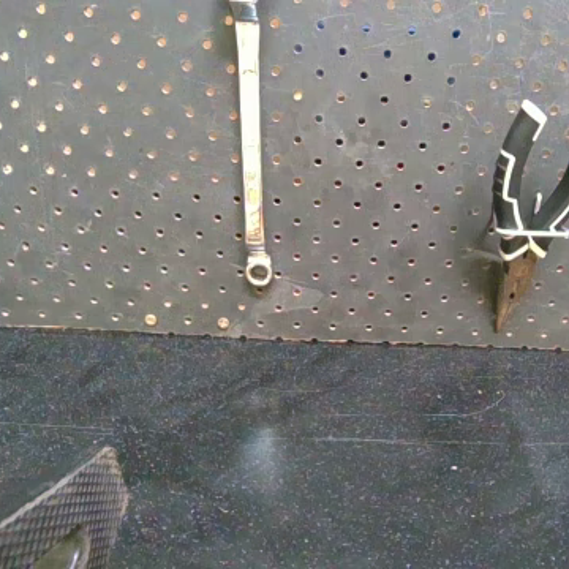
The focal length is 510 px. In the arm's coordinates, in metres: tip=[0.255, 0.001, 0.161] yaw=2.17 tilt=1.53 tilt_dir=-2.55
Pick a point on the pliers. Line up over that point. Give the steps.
Pliers: pixel (531, 215)
Where the gripper would land: below the image
Error right in the image: about 0.102 m
Error up in the image: about 0.255 m
Image right, in the arm's axes = (cos(yaw), sin(yaw)) = (cos(2.17), sin(2.17)) = (-0.564, 0.826)
Image up, in the arm's axes = (-sin(yaw), cos(yaw)) = (-0.826, -0.564)
Move = error right * image right + error up * image up = 0.102 * (-0.564, 0.826) + 0.255 * (-0.826, -0.564) = (-0.268, -0.060) m
Goal = tip + move = (0.255, 0.001) + (-0.268, -0.060) = (-0.013, -0.059) m
Distance to move = sqrt((-0.268)^2 + (-0.060)^2) = 0.275 m
Already lined up (within 0.02 m)? 0.275 >= 0.02, so no
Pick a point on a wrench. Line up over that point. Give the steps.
Wrench: pixel (258, 247)
Where the gripper would land: below the image
Error right in the image: about -0.078 m
Error up in the image: about 0.246 m
Image right, in the arm's axes = (cos(yaw), sin(yaw)) = (cos(2.17), sin(2.17)) = (-0.564, 0.826)
Image up, in the arm's axes = (-sin(yaw), cos(yaw)) = (-0.826, -0.564)
Move = error right * image right + error up * image up = -0.078 * (-0.564, 0.826) + 0.246 * (-0.826, -0.564) = (-0.159, -0.203) m
Goal = tip + move = (0.255, 0.001) + (-0.159, -0.203) = (0.096, -0.202) m
Distance to move = sqrt((-0.159)^2 + (-0.203)^2) = 0.258 m
Already lined up (within 0.02 m)? 0.258 >= 0.02, so no
